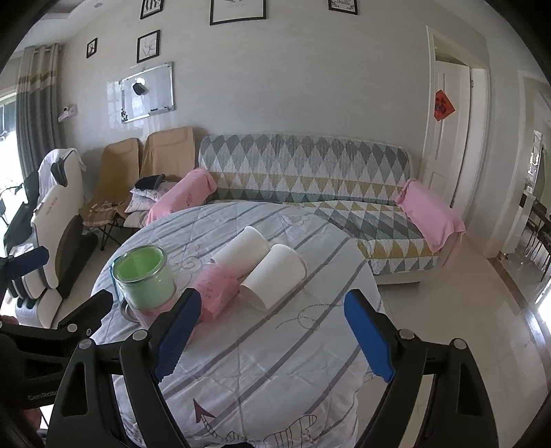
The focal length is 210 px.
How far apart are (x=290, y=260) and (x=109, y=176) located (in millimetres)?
2064

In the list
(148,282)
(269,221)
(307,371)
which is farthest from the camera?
(269,221)

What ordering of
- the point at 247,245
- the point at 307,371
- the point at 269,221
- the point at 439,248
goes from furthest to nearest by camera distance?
the point at 439,248 > the point at 269,221 > the point at 247,245 > the point at 307,371

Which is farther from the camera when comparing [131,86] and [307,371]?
[131,86]

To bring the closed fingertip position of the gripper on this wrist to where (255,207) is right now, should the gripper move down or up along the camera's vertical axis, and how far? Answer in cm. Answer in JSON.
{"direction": "up", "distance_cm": 11.5}

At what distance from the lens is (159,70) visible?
1130mm

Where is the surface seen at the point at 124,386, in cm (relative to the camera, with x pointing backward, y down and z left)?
(-17.4, 19.7, 19.3)

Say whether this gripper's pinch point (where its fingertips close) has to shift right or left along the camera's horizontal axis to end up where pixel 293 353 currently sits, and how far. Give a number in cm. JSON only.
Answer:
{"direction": "right", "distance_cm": 2.7}

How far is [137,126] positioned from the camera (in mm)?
1402

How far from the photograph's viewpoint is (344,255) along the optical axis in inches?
15.77

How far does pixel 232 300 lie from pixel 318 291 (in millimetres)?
136

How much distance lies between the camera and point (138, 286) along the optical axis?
0.569 ft

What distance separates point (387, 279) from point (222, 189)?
122.4 cm

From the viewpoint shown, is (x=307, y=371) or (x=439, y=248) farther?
(x=439, y=248)

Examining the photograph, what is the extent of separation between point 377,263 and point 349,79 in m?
1.294

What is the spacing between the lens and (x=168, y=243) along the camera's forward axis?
440 millimetres

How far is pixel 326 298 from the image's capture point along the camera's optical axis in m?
0.316

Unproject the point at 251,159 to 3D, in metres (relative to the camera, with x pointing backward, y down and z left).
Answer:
(-1.367, -0.520, 0.139)

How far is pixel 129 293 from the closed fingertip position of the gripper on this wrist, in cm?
15.6

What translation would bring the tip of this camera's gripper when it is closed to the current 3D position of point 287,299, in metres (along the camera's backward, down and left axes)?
(-0.186, 0.061, -0.023)

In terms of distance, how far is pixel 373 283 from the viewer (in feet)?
1.129

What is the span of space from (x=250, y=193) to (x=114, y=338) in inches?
50.91

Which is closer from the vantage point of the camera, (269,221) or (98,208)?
(269,221)

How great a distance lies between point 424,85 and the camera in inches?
41.64

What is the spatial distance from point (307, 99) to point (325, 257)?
53.74 inches

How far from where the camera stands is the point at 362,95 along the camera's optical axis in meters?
1.215

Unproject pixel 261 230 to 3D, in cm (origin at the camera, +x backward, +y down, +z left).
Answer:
(-47.6, -1.4, 2.2)
